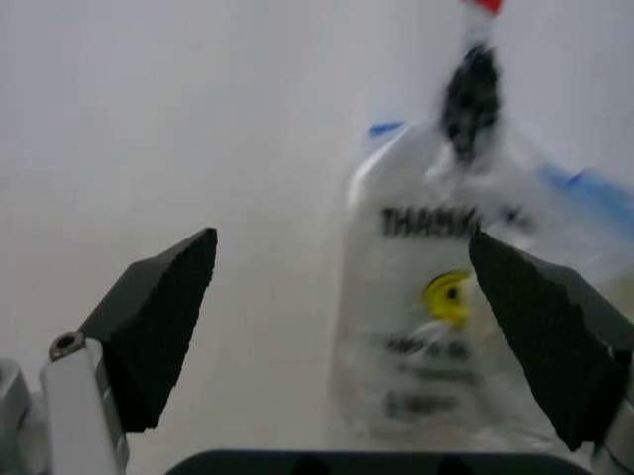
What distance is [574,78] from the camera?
1.516ft

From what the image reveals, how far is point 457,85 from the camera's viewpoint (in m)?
0.426

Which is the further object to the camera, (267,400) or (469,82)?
(267,400)

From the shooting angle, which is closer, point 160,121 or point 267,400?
point 160,121

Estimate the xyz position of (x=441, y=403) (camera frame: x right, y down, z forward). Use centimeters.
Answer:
(18.8, 18.5, 48.2)

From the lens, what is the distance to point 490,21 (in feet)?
1.429

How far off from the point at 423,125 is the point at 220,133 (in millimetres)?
275

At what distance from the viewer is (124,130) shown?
42.6cm

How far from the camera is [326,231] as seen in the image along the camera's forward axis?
475mm

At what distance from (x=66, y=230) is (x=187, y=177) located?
7.11 inches

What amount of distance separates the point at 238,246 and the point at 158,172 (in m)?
0.133

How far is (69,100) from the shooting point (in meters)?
0.413

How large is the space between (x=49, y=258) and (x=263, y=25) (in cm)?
38.9

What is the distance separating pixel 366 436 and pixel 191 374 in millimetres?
282

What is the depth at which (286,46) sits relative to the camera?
421mm

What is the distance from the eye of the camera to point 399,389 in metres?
0.480

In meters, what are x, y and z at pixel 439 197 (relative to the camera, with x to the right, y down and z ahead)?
(0.171, -0.044, 0.445)

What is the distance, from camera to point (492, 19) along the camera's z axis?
0.436 m

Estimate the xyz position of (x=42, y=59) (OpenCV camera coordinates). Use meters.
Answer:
(-0.346, -0.170, 0.401)

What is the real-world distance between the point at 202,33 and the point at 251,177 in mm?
150
